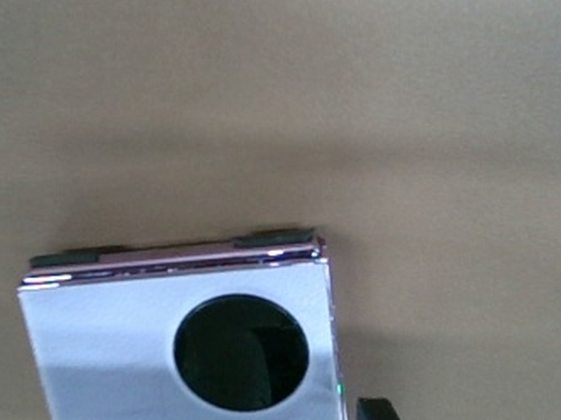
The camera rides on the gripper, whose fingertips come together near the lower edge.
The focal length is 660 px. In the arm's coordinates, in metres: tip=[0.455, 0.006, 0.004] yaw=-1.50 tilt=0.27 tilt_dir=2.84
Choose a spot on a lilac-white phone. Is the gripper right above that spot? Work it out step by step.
Lilac-white phone: pixel (149, 395)
Spot straight below the gripper: (165, 413)
Offset right in the picture ~ -0.005 m
Offset up in the picture ~ 0.005 m
Picture right, in the arm's axes = (cos(yaw), sin(yaw)) = (cos(-1.50), sin(-1.50)) = (0.071, -0.997)
Picture up, in the arm's axes = (-sin(yaw), cos(yaw)) = (0.997, 0.071)
Move = offset right * picture right + offset up * picture up = -0.005 * (0.071, -0.997) + 0.005 * (0.997, 0.071) = (0.005, 0.005) m
New position = tip + move = (0.455, 0.006) + (0.005, 0.005) = (0.460, 0.011) m
Distance to move = sqrt(0.005**2 + 0.005**2) = 0.007 m
Lined up (within 0.02 m)? 0.007 < 0.02, so yes
